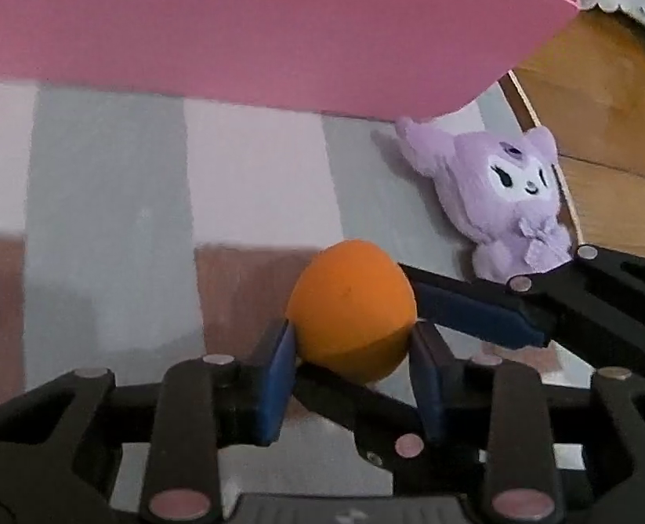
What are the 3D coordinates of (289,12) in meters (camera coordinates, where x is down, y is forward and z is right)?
(-0.092, 0.203, -0.013)

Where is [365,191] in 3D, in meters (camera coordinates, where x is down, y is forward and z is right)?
(-0.033, 0.272, 0.020)

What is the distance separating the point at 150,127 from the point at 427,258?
0.458 feet

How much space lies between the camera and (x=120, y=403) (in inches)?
3.65

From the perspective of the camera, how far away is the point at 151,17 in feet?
0.622

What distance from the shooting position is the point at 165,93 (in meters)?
0.237

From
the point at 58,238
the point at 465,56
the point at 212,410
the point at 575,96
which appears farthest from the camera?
the point at 575,96

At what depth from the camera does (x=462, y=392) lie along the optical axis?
10.4 centimetres

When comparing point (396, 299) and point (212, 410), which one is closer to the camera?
point (212, 410)

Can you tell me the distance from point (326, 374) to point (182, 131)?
5.25 inches

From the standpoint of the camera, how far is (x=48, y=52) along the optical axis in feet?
0.631

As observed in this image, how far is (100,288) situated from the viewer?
19.4 centimetres

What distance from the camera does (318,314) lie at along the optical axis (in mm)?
146

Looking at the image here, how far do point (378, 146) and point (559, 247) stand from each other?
0.106 m

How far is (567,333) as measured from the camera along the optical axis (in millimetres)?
176

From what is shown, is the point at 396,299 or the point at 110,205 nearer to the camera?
the point at 396,299

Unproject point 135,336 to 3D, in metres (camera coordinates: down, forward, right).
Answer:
(0.026, 0.194, -0.064)

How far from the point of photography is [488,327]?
190 mm

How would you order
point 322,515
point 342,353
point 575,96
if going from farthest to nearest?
1. point 575,96
2. point 342,353
3. point 322,515

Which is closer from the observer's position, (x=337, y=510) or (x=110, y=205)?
(x=337, y=510)

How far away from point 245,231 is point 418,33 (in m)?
0.109

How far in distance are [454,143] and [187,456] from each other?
23.4cm

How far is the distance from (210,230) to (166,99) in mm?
62
